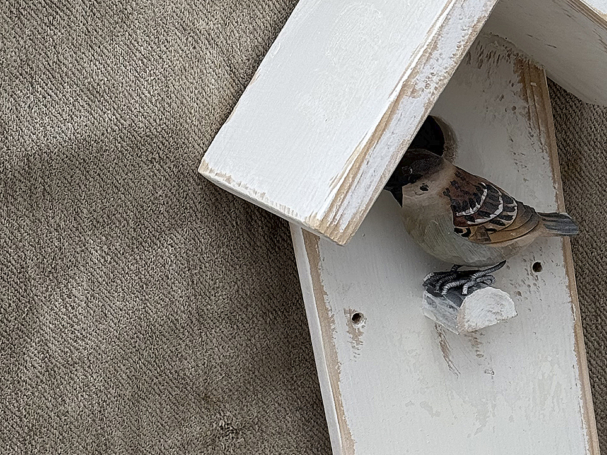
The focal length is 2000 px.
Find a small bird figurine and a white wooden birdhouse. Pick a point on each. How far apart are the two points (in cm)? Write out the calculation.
Small bird figurine: at (466, 217), depth ≈ 89.5 cm
White wooden birdhouse: at (495, 421), depth ≈ 97.6 cm
Offset in the image plane ≈ 9.6 cm
Depth offset = 97.6 − 89.5 = 8.1 cm
Total distance = √(offset in the image plane² + depth offset²) = √(9.6² + 8.1²) = 12.6 cm
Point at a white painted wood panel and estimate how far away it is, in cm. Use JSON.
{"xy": [464, 421], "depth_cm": 96.9}
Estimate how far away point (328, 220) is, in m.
0.822
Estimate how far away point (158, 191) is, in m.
0.930
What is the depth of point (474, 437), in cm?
97.2
